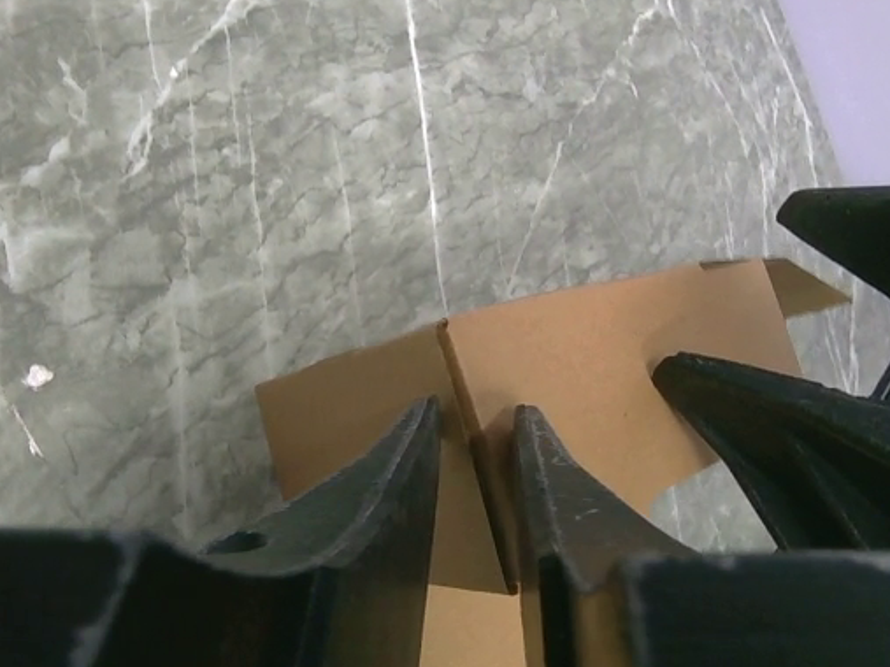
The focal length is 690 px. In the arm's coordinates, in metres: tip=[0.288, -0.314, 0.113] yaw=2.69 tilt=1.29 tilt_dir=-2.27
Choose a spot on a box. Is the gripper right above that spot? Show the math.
Box: at (573, 353)
Spot straight below the gripper: (476, 417)
Offset right in the picture: about 0.026 m
Offset up in the picture: about 0.018 m
Picture right, in the arm's axes = (cos(yaw), sin(yaw)) = (cos(2.69), sin(2.69)) = (-0.900, 0.436)
Picture up, in the arm's axes = (-sin(yaw), cos(yaw)) = (-0.436, -0.900)
Move = offset right * picture right + offset up * picture up = 0.026 * (-0.900, 0.436) + 0.018 * (-0.436, -0.900) = (-0.031, -0.005) m
New position = tip + move = (0.288, -0.314) + (-0.031, -0.005) = (0.257, -0.319) m
Length of the move = sqrt((-0.031)^2 + (-0.005)^2) = 0.031 m
Lined up (within 0.02 m)? 0.031 >= 0.02, so no
